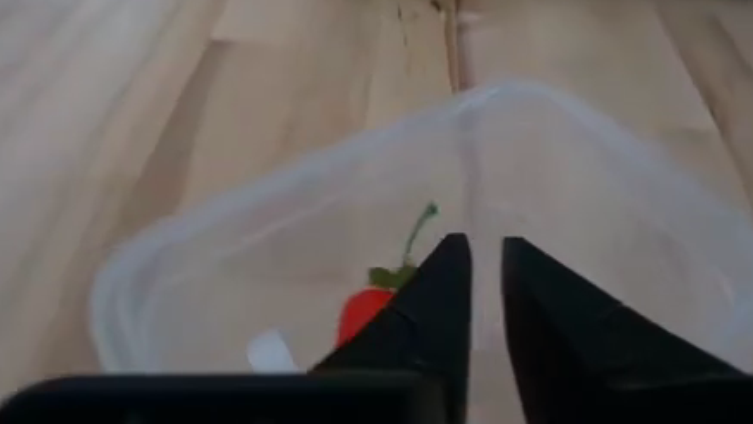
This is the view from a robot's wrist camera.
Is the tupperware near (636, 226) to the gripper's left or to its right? right
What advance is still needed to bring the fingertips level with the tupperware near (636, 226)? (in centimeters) 12.4 cm
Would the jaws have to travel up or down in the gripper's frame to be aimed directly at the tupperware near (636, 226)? down
